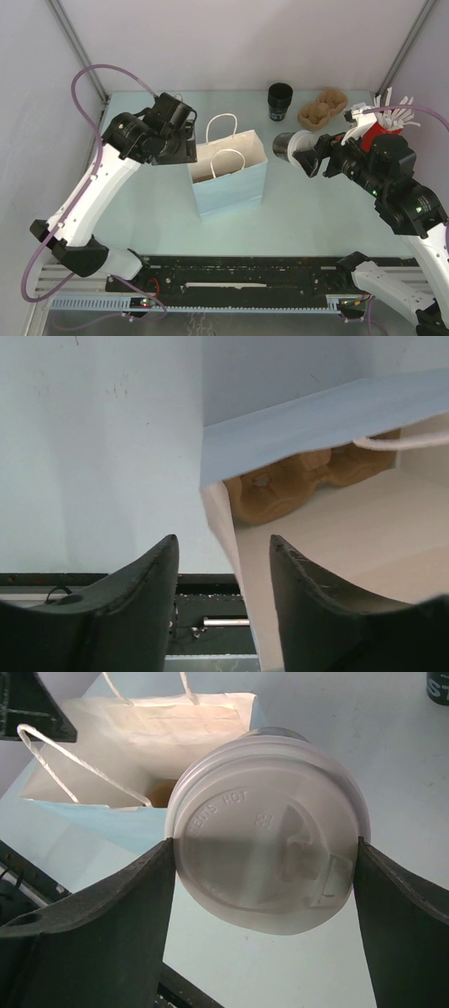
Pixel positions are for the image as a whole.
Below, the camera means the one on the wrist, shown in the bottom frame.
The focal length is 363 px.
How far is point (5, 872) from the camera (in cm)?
64.5
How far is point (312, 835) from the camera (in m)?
0.139
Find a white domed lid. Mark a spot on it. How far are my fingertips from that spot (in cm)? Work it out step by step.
Where the fingertips would meet: pixel (265, 848), depth ~ 14.9 cm
White domed lid: pixel (268, 837), depth ~ 14.0 cm
Forward = object depth - fingertip depth = 14.0 - 14.9 = -0.9 cm
Right of the fingertips ~ 0.1 cm
Down from the fingertips ~ -0.5 cm
Total distance = sqrt(forward**2 + right**2 + down**2) = sqrt((-0.9)**2 + 0.1**2 + (-0.5)**2) = 1.0 cm
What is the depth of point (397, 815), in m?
0.507
